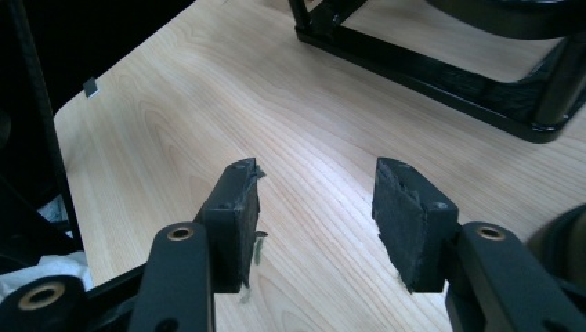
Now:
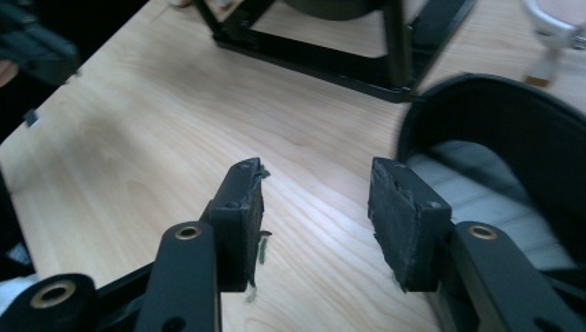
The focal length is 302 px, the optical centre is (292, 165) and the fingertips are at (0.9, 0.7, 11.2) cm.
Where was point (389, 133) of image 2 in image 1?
[521, 178]
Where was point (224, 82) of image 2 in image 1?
[307, 82]
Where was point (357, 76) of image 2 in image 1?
[483, 103]
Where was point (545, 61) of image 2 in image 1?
out of view
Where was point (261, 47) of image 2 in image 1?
[356, 49]
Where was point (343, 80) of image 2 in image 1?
[463, 105]
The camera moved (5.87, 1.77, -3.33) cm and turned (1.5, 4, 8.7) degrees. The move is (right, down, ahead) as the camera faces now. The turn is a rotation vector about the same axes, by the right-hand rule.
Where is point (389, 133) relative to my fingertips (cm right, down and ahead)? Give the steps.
Same point in image 1: (521, 178)
Lens distortion: small
Without the rotation = (521, 178) rotated by (-1.5, -4, -8.7) degrees = (489, 153)
Parallax in x = 489 - 389 = 100 px
Pixels from centre = 489 - 292 = 197 px
Depth = (focal length · move right - pixels from centre · move ahead) / parallax = (302 · 5.87 - 197 · (-3.33)) / 100 = (1772.74 - (-656.01)) / 100 = 2428.75 / 100 = 24.3 cm
Right of the camera = (x - centre x) · depth / focal length = (389 - 292) · 24.3 / 302 = 7.8 cm
Down from the camera = (y - centre y) · depth / focal length = (133 - 165) · 24.3 / 302 = -2.6 cm
From the fingertips = (right, down, depth) - fingertips = (7.8, -2.6, 24.3) - (0.9, 0.7, 11.2) = (6.9, -3.3, 13.1) cm
Would the fingertips close on that exact spot? no
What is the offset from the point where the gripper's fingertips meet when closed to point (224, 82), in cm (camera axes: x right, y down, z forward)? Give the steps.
Same point in image 1: (307, 82)
Lens distortion: small
Without the rotation = (307, 82) rotated by (-1.5, -4, -8.7) degrees = (274, 91)
Parallax in x = 274 - 224 = 50 px
Pixels from centre = 274 - 292 = -18 px
Depth = (focal length · move right - pixels from centre · move ahead) / parallax = (302 · 5.87 - (-18) · (-3.33)) / 50 = (1772.74 - 59.94) / 50 = 1712.8 / 50 = 34.3 cm
Right of the camera = (x - centre x) · depth / focal length = (224 - 292) · 34.3 / 302 = -7.7 cm
Down from the camera = (y - centre y) · depth / focal length = (82 - 165) · 34.3 / 302 = -9.4 cm
From the fingertips = (right, down, depth) - fingertips = (-7.7, -9.4, 34.3) - (0.9, 0.7, 11.2) = (-8.6, -10.1, 23.1) cm
Would the fingertips close on that exact spot? no
